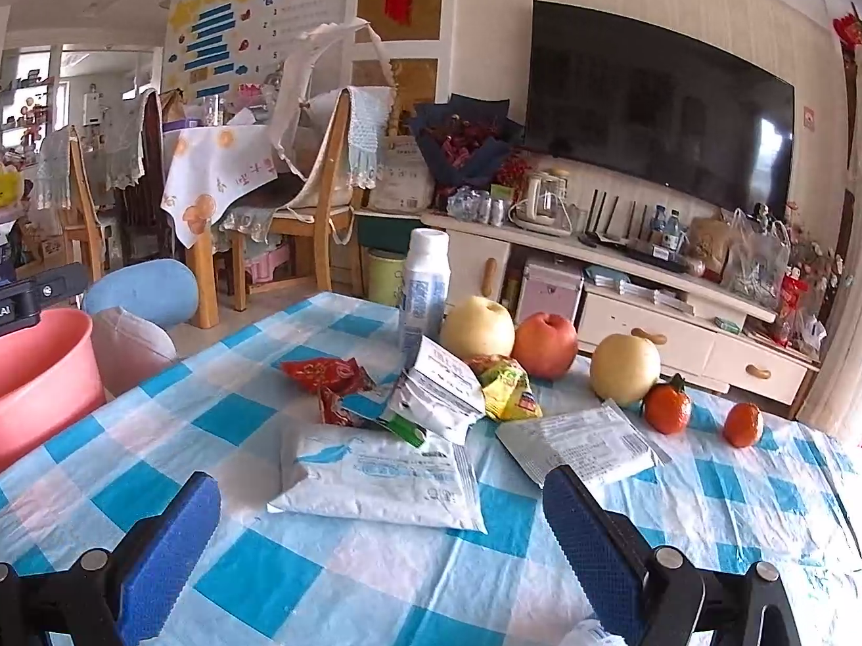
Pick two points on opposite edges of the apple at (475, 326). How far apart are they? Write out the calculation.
Real span ≈ 7.4 cm
Edges: (441, 330), (512, 323)
Span in the image = √((512 - 441)² + (330 - 323)²) = 71 px
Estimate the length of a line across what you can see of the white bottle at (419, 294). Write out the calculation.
Real span ≈ 4.6 cm
Edges: (402, 292), (445, 297)
Span in the image = √((445 - 402)² + (297 - 292)²) = 43 px
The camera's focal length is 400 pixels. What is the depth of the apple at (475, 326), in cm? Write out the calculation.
Depth = focal length × real span / span in the image = 400 × 7.4 / 71 = 41.7 cm
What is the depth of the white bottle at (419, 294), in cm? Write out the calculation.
Depth = focal length × real span / span in the image = 400 × 4.6 / 43 = 42.8 cm
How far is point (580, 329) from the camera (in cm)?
130.3
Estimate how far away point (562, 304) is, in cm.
128.6
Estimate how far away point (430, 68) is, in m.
1.39
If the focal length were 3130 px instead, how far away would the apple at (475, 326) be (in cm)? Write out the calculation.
Depth = focal length × real span / span in the image = 3130 × 7.4 / 71 = 326.2 cm
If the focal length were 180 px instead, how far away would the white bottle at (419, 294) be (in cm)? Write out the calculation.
Depth = focal length × real span / span in the image = 180 × 4.6 / 43 = 19.3 cm
